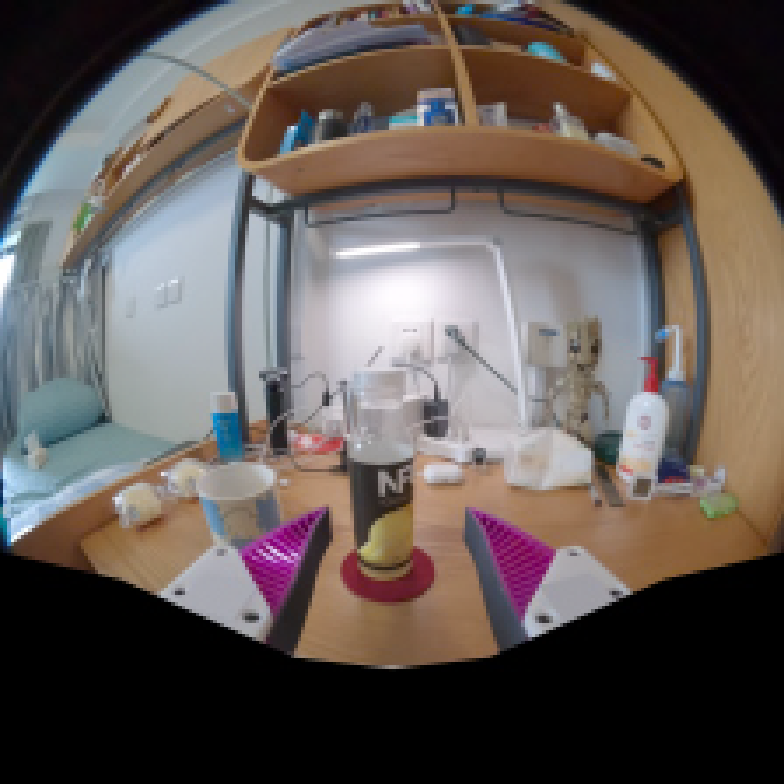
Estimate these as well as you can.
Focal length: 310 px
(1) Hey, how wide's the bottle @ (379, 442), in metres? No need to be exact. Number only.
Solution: 0.05
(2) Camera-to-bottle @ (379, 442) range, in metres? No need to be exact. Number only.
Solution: 0.22
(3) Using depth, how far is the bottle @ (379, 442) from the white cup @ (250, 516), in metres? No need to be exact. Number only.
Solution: 0.14
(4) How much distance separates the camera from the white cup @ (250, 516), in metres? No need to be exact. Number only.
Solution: 0.23
